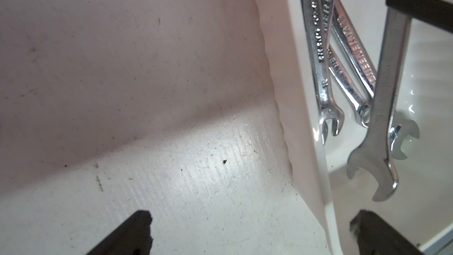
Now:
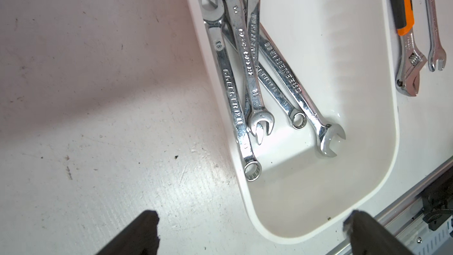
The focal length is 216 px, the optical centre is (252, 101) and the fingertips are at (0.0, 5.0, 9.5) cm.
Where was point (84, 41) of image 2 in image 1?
[111, 12]
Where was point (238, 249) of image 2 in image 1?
out of view
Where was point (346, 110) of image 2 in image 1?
[424, 103]
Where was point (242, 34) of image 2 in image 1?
[314, 5]
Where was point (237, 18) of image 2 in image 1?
out of view
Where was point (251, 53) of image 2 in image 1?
[323, 31]
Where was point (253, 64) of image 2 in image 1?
[324, 46]
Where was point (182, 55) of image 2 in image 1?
[234, 32]
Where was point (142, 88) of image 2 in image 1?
[184, 77]
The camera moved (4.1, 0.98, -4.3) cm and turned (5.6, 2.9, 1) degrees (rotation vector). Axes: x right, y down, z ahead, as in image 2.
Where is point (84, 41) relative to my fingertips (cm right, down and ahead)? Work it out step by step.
Same point in image 1: (111, 12)
Lens distortion: small
With the camera's turn undone = (111, 12) rotated by (-5.6, -2.9, -1) degrees = (99, 36)
Disparity in x = 99 - 84 = 15 px
Pixels from centre = 99 - 252 = -153 px
Depth = (focal length × move right - pixels from centre × move ahead) / disparity = (216 × 4.1 - (-153) × (-4.3)) / 15 = (885.6 - 657.9) / 15 = 227.7 / 15 = 15.2 cm
Right of the camera ≈ -11.8 cm
Down from the camera ≈ -4.0 cm
From the fingertips = (right, down, depth) - fingertips = (-11.8, -4.0, 15.2) - (0.0, 5.0, 9.5) = (-11.8, -9.0, 5.7) cm
Between the fingers? no
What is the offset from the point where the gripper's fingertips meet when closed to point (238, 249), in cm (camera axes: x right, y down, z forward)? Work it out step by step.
Same point in image 1: out of view, so can't triangulate
Estimated depth ≈ 22.6 cm
Right of the camera ≈ -1.5 cm
Down from the camera ≈ 14.5 cm
From the fingertips = (right, down, depth) - fingertips = (-1.5, 14.5, 22.6) - (0.0, 5.0, 9.5) = (-1.5, 9.5, 13.1) cm
Between the fingers? no
